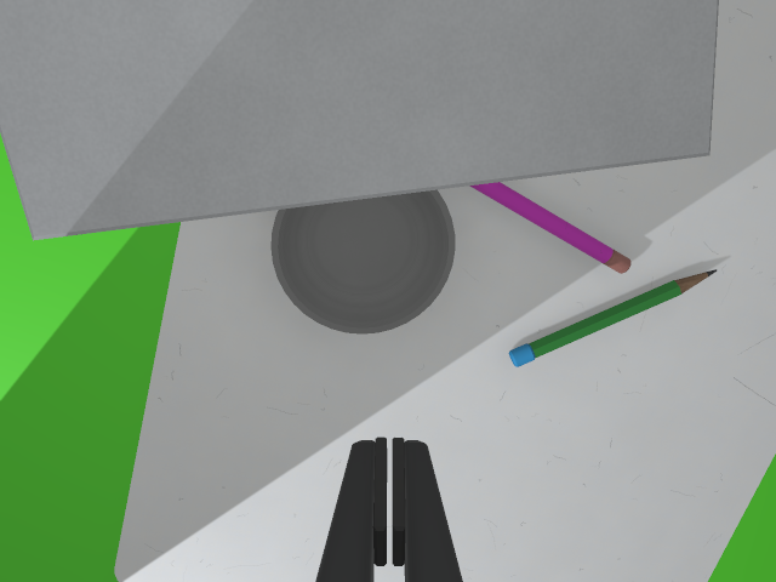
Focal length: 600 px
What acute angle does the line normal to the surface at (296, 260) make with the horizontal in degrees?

46°

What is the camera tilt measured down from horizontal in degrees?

71°

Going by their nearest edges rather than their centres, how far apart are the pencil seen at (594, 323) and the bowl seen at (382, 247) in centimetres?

5.5 centimetres

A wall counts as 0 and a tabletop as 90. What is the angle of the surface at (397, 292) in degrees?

51°

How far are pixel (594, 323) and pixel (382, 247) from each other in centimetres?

11.3 centimetres

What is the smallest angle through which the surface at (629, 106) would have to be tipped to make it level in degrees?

0°

